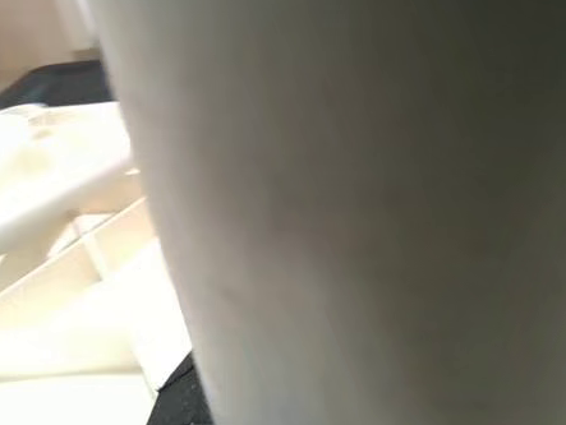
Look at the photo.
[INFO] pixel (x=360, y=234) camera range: 5 centimetres
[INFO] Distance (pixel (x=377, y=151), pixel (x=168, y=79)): 2 centimetres
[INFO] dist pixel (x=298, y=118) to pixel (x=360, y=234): 1 centimetre
